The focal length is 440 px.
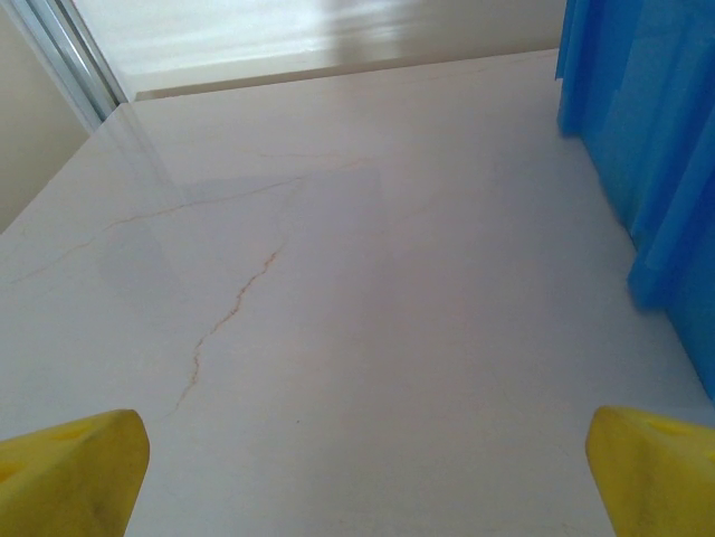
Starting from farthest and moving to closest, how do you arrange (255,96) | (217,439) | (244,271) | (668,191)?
(255,96) > (244,271) > (217,439) > (668,191)

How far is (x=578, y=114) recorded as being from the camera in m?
0.26

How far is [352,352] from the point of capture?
193 mm

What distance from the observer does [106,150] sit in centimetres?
37.1

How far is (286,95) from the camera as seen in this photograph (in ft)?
1.26

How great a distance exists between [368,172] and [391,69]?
15.5cm

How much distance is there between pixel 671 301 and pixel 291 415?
6.22 inches

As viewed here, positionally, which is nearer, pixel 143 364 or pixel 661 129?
pixel 661 129

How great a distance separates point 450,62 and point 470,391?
13.82 inches

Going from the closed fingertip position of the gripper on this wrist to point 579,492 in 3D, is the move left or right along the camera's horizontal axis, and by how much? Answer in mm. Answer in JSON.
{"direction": "right", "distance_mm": 70}

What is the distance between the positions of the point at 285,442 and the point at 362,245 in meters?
0.11

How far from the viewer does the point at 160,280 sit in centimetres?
24.6

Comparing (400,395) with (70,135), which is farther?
(70,135)

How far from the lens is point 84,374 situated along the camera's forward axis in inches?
8.21

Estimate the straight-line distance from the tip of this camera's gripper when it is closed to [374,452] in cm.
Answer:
7.6

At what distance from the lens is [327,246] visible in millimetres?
242

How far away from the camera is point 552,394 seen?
16.5 cm

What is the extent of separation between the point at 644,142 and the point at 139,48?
0.45m

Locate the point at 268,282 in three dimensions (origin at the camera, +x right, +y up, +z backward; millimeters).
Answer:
(-47, -8, -231)

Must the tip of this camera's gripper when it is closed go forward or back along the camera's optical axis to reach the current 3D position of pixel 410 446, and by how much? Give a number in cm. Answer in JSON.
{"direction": "forward", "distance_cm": 6.7}

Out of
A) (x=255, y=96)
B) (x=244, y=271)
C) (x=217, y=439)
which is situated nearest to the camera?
(x=217, y=439)

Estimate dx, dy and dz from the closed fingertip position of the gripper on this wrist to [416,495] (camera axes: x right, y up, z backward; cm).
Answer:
(1.8, -4.3, -5.6)

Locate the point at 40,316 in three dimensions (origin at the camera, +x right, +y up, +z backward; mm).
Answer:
(-177, -27, -242)

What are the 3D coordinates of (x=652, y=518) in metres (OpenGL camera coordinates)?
(0.050, -0.043, -0.074)

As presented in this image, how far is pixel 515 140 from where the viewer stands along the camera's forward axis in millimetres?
283

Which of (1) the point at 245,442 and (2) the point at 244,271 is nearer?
(1) the point at 245,442

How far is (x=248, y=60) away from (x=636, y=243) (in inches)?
15.13
